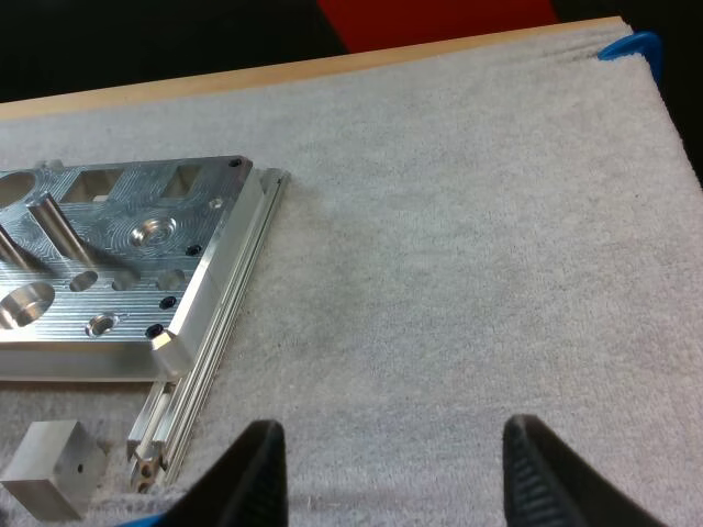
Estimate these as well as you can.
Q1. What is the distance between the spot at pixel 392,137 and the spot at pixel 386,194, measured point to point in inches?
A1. Approx. 3.1in

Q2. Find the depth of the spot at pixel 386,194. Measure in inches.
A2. Approx. 20.9in

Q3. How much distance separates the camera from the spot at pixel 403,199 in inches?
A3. Approx. 20.6in

